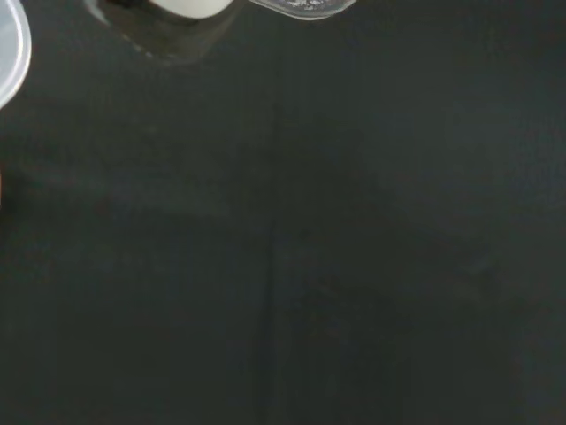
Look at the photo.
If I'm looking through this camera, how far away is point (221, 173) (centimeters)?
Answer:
about 40.6 centimeters
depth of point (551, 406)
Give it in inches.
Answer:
about 18.1 inches
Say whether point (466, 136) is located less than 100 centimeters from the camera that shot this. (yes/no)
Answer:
yes
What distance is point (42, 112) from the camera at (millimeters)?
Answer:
about 362 millimeters
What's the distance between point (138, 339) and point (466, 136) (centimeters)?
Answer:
about 38.7 centimeters
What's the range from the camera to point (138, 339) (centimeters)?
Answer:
about 33.2 centimeters
